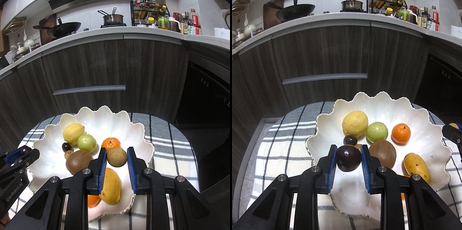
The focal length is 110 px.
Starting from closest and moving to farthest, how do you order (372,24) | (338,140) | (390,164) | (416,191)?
(416,191) < (390,164) < (338,140) < (372,24)

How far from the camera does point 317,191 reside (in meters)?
0.06

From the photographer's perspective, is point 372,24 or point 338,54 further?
point 338,54

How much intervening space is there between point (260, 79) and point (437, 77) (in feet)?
3.89

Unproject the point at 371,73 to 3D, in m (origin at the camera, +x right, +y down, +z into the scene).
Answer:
(0.158, -0.265, 0.681)

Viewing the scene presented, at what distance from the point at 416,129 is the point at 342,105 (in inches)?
7.71

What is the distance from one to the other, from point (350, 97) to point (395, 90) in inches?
13.26

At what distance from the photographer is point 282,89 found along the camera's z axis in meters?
0.71

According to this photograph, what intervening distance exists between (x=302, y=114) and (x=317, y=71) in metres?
0.42

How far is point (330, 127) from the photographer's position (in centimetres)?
23.8

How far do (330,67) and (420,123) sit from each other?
0.59m

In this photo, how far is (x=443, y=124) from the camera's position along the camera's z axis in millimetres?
286

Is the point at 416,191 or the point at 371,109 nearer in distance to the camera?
the point at 416,191

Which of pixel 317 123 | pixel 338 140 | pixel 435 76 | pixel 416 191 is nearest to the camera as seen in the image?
pixel 416 191

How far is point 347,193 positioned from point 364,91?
696 mm

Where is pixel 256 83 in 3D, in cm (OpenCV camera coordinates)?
(-70.2, -25.1, 64.0)

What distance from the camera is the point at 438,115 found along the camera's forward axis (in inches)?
20.33

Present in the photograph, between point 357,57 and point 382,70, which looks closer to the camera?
point 357,57

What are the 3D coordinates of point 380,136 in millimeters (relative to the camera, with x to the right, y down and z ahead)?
(67, 44, 217)

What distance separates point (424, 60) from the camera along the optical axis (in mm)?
568

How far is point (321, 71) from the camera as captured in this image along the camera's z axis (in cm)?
65.9

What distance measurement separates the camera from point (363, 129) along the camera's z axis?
0.762 ft

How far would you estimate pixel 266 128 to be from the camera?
0.90 m
